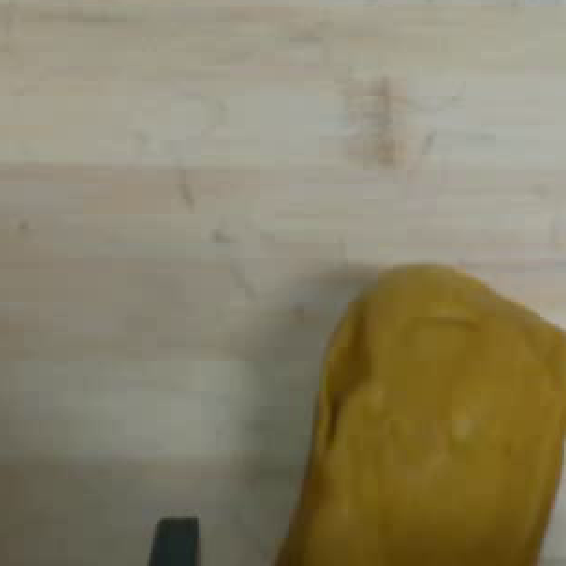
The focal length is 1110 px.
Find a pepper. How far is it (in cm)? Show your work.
Location: (437, 495)
Opposite edges: (308, 461), (548, 521)
Size in the image = sqrt((548 - 308)^2 + (521 - 461)^2) = 247 px
True size: about 4.9 cm
Distance = focal length * true size / size in the image = 1110 * 4.9 / 247 = 22.0 cm
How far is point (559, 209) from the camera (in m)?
0.279
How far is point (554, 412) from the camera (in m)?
0.224
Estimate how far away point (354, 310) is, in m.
0.238
